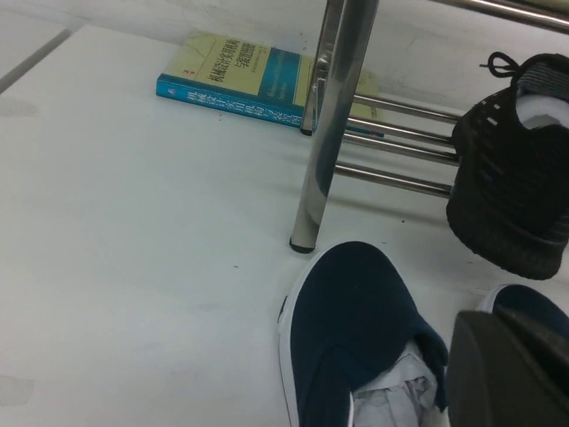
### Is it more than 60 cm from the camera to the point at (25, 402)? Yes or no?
No

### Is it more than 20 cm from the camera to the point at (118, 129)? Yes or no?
Yes

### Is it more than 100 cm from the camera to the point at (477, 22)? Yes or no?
No

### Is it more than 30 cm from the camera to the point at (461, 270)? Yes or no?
Yes

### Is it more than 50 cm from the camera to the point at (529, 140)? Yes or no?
No

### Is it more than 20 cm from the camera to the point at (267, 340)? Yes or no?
Yes

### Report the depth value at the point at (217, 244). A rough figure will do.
Approx. 44 cm

